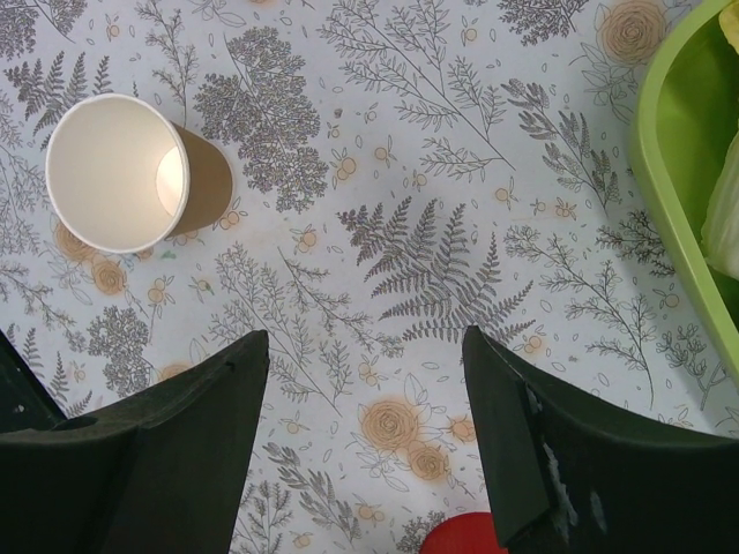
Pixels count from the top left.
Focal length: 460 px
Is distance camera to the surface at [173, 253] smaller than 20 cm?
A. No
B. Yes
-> A.
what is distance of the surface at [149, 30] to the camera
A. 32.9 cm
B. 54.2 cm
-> A.
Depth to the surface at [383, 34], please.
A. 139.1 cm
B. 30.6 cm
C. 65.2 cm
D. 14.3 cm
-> B.
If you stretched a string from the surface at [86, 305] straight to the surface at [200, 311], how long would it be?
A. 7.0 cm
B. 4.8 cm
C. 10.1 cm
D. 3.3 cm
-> C.
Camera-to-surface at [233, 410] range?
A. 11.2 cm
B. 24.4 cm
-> A.
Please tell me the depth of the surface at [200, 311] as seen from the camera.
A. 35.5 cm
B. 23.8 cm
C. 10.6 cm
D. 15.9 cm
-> A.
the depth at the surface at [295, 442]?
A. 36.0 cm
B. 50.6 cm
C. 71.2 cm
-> A.
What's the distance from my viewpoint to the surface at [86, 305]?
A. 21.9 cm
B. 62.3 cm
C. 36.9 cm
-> C.
